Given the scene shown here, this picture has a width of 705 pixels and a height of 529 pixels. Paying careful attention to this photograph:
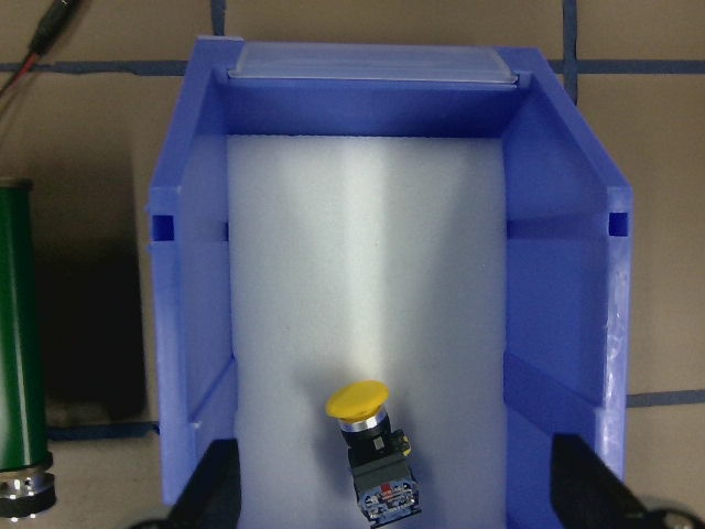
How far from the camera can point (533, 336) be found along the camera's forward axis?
0.960ft

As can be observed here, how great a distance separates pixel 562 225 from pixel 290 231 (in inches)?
6.15

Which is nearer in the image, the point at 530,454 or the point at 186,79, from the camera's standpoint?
the point at 186,79

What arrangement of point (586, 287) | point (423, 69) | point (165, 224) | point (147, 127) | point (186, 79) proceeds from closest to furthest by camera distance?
point (165, 224), point (586, 287), point (186, 79), point (423, 69), point (147, 127)

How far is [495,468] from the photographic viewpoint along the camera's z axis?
0.335m

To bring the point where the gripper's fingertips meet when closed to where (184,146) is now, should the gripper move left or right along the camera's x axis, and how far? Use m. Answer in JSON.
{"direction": "left", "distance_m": 0.087}

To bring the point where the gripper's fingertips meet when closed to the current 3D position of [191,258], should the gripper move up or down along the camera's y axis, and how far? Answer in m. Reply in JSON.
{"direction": "up", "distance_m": 0.060}

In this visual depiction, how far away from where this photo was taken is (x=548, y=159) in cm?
27.2

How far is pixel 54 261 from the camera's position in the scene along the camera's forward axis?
336 mm

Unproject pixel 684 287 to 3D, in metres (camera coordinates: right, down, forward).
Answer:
(0.240, 0.016, 0.372)

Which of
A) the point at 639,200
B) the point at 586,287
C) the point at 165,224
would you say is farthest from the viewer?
the point at 639,200

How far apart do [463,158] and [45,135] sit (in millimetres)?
270

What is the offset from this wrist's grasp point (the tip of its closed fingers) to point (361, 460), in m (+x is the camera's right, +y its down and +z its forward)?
(-0.008, 0.055, 0.134)

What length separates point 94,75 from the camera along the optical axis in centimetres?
33.2

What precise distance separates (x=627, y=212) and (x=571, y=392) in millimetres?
92

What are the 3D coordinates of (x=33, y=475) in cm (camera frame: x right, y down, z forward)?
(-17.4, 11.4, 27.6)

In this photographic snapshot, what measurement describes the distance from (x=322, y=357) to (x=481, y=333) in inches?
4.07

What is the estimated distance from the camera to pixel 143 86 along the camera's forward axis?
1.098ft

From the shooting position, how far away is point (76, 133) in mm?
333

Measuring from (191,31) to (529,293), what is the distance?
271 mm

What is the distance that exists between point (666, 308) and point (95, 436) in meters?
0.412

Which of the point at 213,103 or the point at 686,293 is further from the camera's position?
the point at 686,293

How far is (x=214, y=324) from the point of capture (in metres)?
0.266

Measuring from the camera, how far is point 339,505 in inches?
12.99

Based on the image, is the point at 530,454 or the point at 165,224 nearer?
the point at 165,224

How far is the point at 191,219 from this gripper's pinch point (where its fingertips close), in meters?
0.130

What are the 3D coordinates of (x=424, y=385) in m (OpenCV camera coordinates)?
(0.045, 0.077, 0.329)
